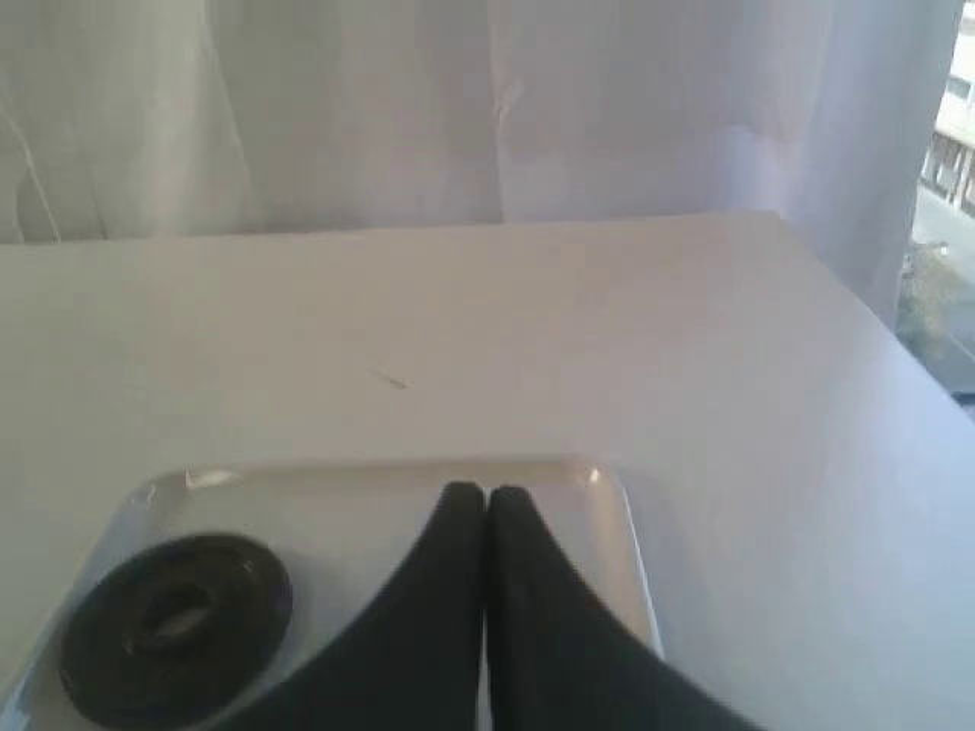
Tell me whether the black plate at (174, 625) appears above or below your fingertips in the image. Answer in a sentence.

The black plate at (174, 625) appears below the fingertips in the image.

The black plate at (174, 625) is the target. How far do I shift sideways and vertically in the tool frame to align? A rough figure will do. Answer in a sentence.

You'd move 13 cm left and 16 cm down.

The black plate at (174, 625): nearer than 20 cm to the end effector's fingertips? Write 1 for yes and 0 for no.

0

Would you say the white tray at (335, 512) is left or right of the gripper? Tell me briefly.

Left, no doubt.

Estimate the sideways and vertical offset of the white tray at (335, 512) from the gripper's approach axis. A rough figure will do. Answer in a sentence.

Move the gripper 7 cm left and 15 cm down.

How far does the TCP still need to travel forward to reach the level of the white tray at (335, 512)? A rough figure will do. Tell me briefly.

23 cm.

